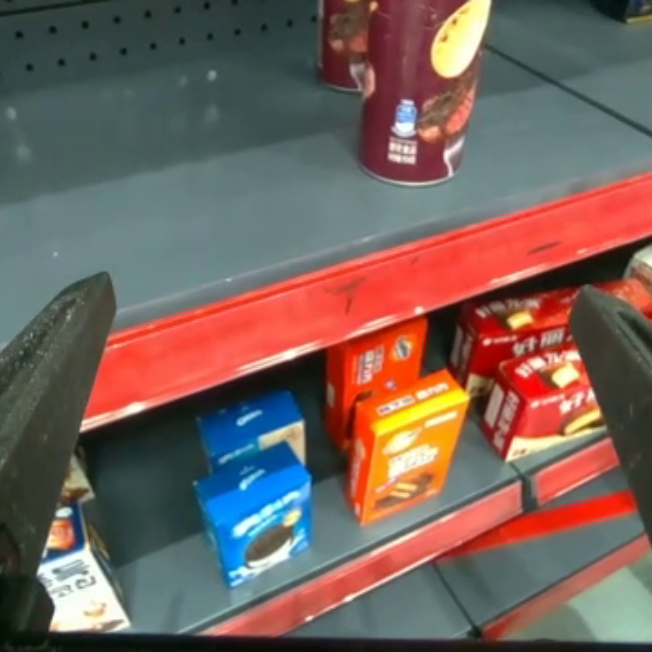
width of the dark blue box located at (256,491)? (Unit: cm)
It measures about 9.6 cm.
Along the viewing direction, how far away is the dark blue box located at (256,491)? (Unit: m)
That's 0.533 m.
